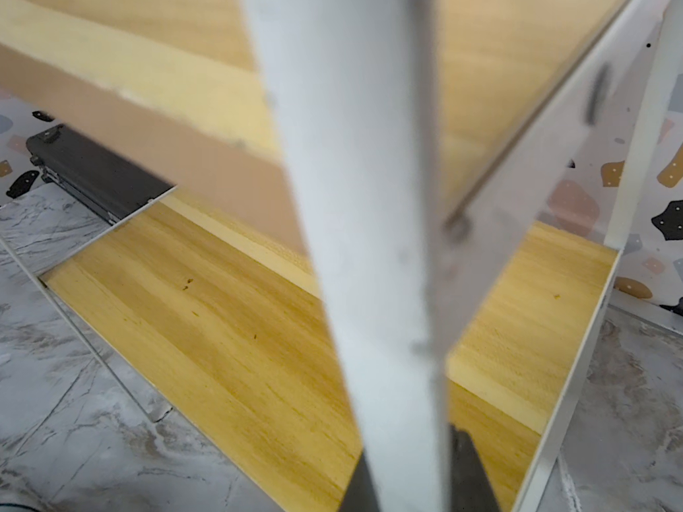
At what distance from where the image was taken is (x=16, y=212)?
663mm

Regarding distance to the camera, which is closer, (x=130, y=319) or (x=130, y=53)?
(x=130, y=53)

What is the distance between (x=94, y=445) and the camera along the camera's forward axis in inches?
16.31

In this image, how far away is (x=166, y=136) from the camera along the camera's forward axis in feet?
0.22

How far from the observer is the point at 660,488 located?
0.30 metres

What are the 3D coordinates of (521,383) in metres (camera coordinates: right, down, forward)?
(0.084, 0.054, 0.201)

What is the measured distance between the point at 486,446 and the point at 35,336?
475mm

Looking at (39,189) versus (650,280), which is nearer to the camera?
(650,280)

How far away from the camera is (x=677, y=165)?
324 millimetres

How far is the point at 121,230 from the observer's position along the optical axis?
0.33 m

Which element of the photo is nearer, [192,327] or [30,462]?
[192,327]

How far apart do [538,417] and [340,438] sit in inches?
3.43

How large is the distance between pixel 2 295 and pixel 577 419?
58.9cm

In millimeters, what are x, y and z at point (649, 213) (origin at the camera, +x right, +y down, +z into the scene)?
(285, -36, 365)

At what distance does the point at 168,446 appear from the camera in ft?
1.31

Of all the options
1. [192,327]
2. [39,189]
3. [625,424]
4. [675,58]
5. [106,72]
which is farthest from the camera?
[39,189]

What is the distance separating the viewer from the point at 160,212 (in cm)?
33.3

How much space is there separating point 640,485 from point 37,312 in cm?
57.4

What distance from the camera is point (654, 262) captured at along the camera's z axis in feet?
1.28

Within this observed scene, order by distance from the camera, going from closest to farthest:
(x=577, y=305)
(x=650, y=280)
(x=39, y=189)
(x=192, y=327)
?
1. (x=577, y=305)
2. (x=192, y=327)
3. (x=650, y=280)
4. (x=39, y=189)

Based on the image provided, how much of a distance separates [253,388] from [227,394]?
12 mm

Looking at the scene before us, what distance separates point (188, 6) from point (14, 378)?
0.49 meters

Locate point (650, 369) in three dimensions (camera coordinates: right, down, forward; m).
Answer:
(0.267, 0.091, 0.352)
